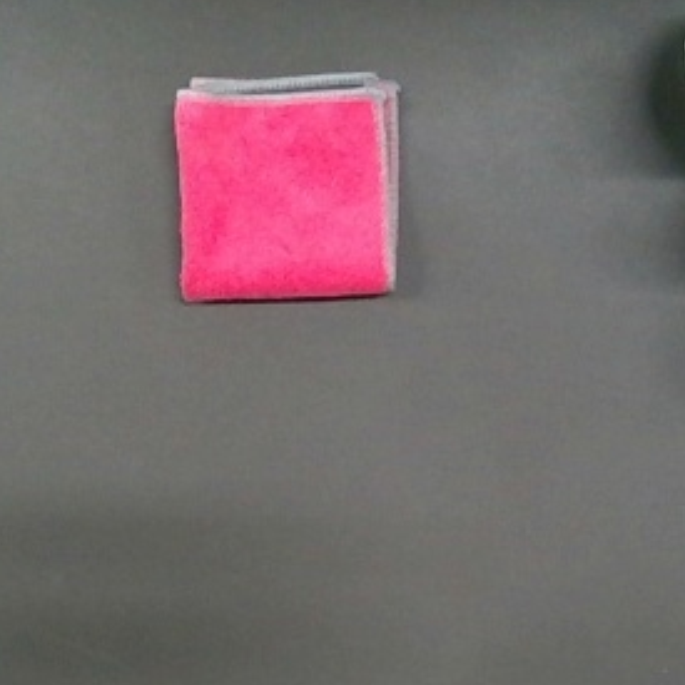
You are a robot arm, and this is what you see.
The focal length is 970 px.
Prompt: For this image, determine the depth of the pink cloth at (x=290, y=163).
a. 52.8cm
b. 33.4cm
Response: a.

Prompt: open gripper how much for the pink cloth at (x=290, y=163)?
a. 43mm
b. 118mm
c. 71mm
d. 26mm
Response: b.

